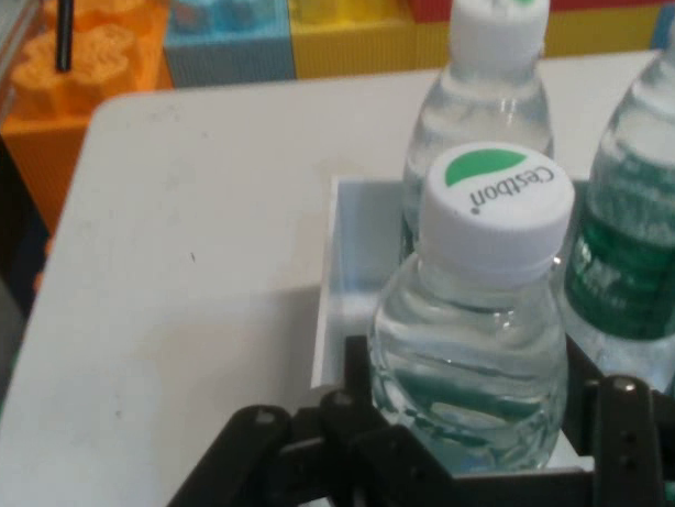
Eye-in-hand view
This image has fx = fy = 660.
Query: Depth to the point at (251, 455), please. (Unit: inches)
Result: around 4.9 inches
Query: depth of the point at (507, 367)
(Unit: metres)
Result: around 0.160 metres
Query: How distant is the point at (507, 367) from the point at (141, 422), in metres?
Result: around 0.233 metres
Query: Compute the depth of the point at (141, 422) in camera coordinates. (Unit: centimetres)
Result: around 33.7 centimetres
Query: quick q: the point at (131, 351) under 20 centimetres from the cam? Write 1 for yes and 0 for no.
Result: 0
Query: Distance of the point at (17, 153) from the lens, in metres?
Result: around 0.716 metres
